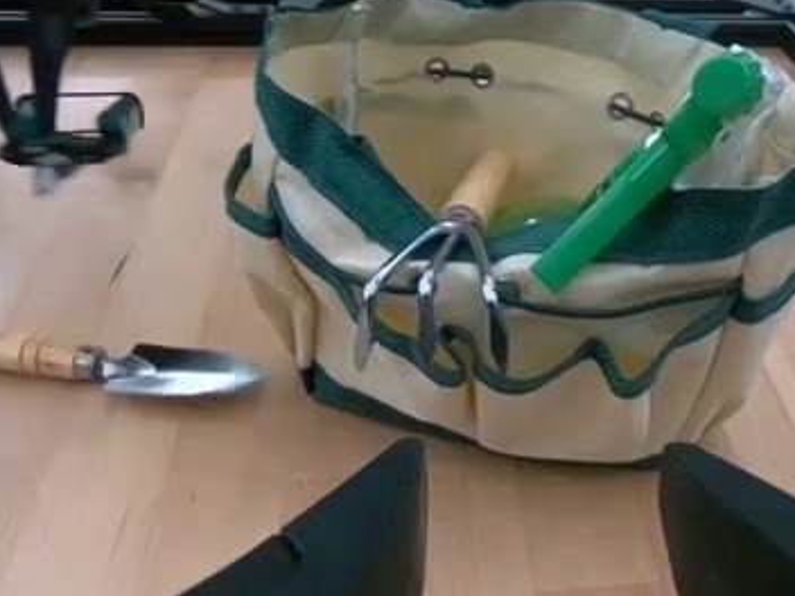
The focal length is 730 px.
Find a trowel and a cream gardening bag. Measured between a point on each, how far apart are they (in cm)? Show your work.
Trowel: pixel (159, 373), depth ≈ 31.6 cm
Cream gardening bag: pixel (635, 346), depth ≈ 22.9 cm
Difference across the image ≈ 18.9 cm
Depth difference = 31.6 - 22.9 = 8.7 cm
Distance = √(difference across the image² + depth difference²) = √(18.9² + 8.7²) = 20.8 cm
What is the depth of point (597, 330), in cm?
22.4
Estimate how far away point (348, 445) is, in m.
0.304
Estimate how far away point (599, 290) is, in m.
0.210
